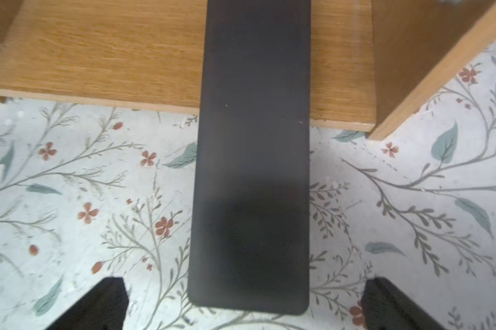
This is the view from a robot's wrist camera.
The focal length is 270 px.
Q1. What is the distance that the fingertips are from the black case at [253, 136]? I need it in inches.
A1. Around 3.4 inches to the black case at [253, 136].

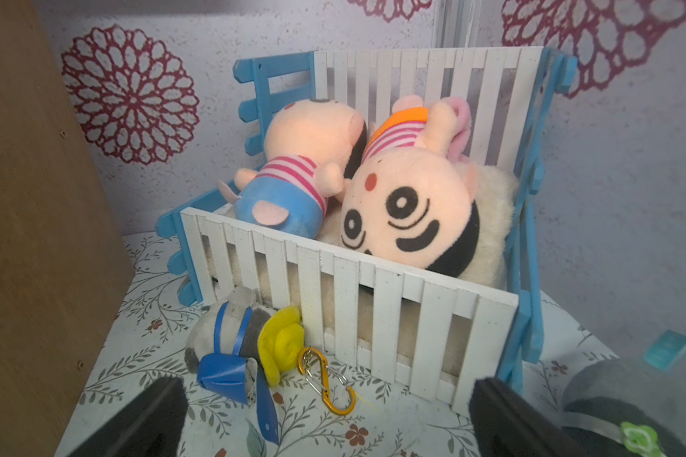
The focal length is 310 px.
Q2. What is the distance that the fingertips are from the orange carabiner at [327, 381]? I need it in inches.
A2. Around 6.5 inches to the orange carabiner at [327, 381].

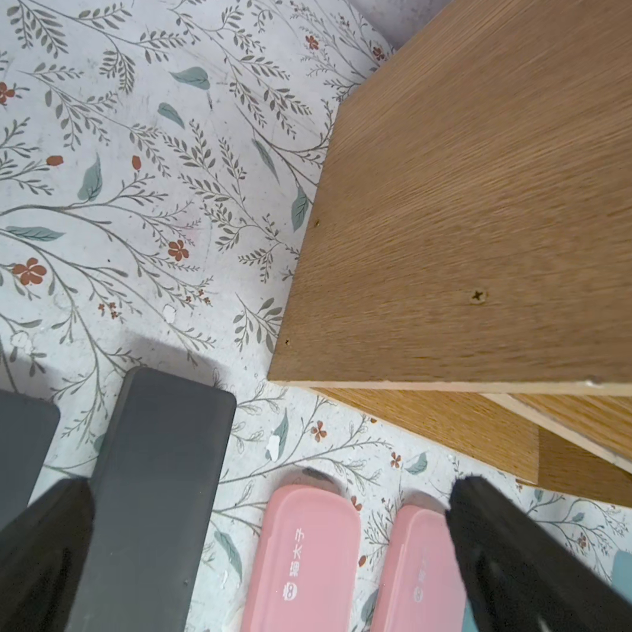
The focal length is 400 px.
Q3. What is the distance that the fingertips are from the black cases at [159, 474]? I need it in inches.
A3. Around 5.9 inches to the black cases at [159, 474].

